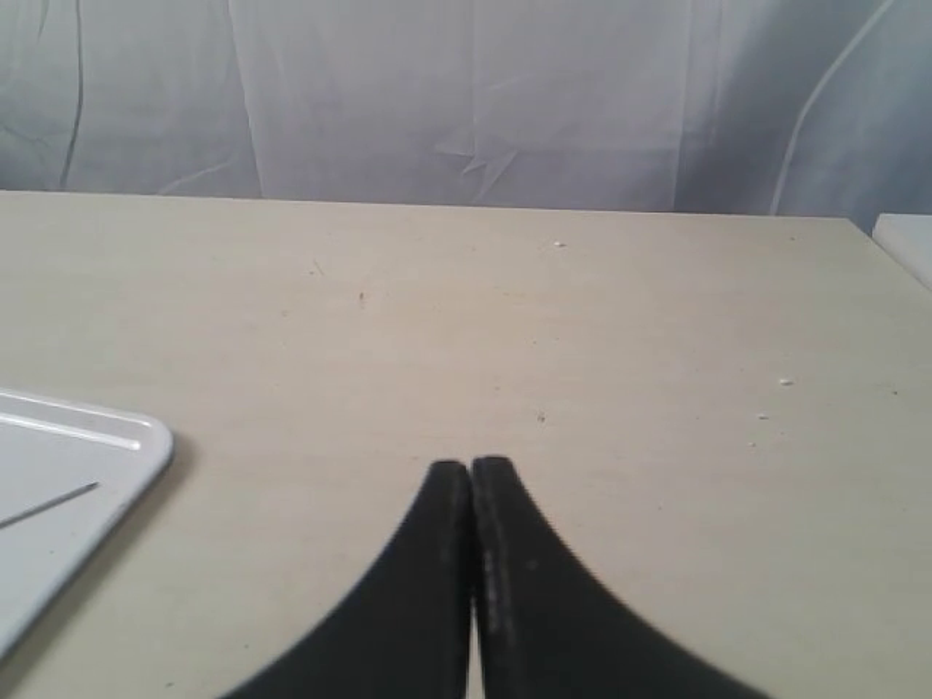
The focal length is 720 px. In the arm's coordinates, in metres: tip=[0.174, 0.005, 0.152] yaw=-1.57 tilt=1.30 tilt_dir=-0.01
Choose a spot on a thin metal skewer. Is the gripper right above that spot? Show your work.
Thin metal skewer: pixel (56, 501)
Going straight down, the gripper lands: below the picture
Error right in the picture ≈ -0.187 m
Error up in the picture ≈ 0.160 m
Picture right, in the arm's axes = (cos(yaw), sin(yaw)) = (cos(-1.57), sin(-1.57)) = (0.001, -1.000)
Picture up, in the arm's axes = (-sin(yaw), cos(yaw)) = (1.000, 0.001)
Move = error right × picture right + error up × picture up = -0.187 × (0.001, -1.000) + 0.160 × (1.000, 0.001) = (0.160, 0.187) m
Goal = tip + move = (0.174, 0.005) + (0.160, 0.187) = (0.334, 0.192) m
Length of the move = √(0.160² + 0.187²) = 0.246 m
Lined up (within 0.02 m)? 0.246 ≥ 0.02, so no
